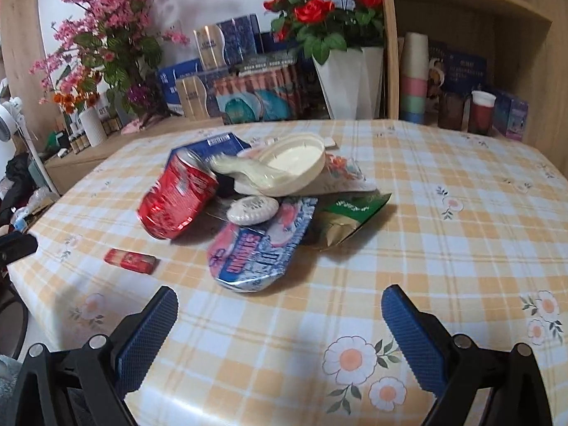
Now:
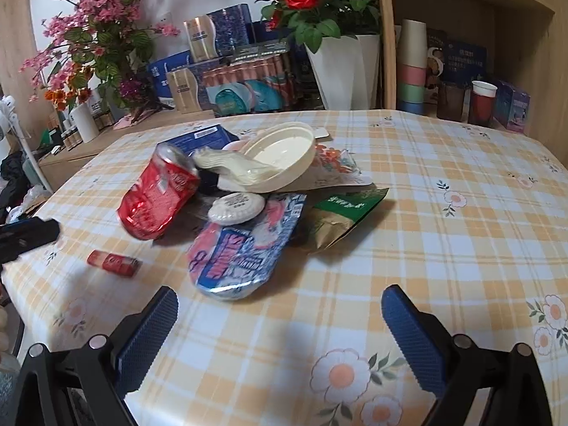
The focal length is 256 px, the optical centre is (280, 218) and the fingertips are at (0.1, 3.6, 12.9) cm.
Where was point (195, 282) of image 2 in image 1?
[216, 276]
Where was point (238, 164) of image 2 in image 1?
[254, 170]
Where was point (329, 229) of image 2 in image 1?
[337, 230]
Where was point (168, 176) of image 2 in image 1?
[188, 180]
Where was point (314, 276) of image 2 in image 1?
[324, 272]
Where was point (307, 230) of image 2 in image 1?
[318, 230]
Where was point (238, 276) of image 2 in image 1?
[256, 270]
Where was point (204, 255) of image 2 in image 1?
[224, 252]
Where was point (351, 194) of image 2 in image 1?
[357, 198]
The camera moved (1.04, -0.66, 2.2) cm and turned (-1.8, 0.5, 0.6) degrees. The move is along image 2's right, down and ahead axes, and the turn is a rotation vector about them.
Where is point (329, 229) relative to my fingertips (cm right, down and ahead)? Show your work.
In image 1: (337, 230)
Lens distortion: small
Corrected for the turn = (337, 230) rotated by (1.8, -0.5, -0.6) degrees = (335, 221)
Parallax in y = 221 - 229 = -8 px, too small to triangulate
Estimated depth ~ 20.9 cm
Right of the camera = (x - centre x) * depth / focal length = (329 - 280) * 20.9 / 256 = 4.0 cm
Down from the camera = (y - centre y) * depth / focal length = (229 - 218) * 20.9 / 256 = 0.9 cm
Offset = (right, down, depth) - fingertips = (4.0, 0.9, 20.9) - (0.1, 3.6, 12.9) = (3.9, -2.7, 8.0) cm
Would closing now pinch that exact spot? no
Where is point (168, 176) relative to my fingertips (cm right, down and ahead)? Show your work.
In image 1: (188, 180)
Lens distortion: too large to triangulate
Estimated depth ~ 23.6 cm
Right of the camera ~ -11.3 cm
Down from the camera ~ -4.1 cm
Offset = (right, down, depth) - fingertips = (-11.3, -4.1, 23.6) - (0.1, 3.6, 12.9) = (-11.4, -7.7, 10.7) cm
Would closing now pinch that exact spot? no
